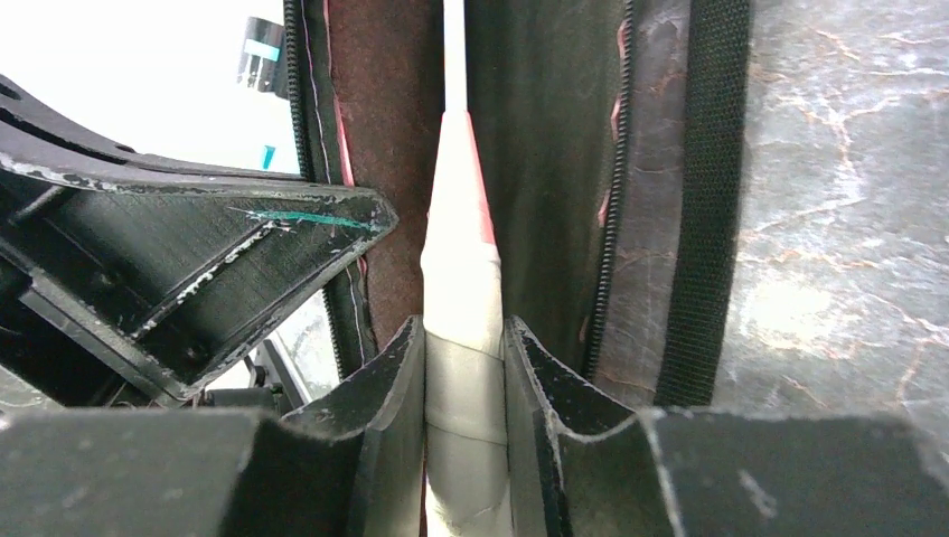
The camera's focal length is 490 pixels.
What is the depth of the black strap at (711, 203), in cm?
15.8
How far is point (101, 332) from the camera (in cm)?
12.5
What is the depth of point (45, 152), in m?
0.120
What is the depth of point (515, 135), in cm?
21.6
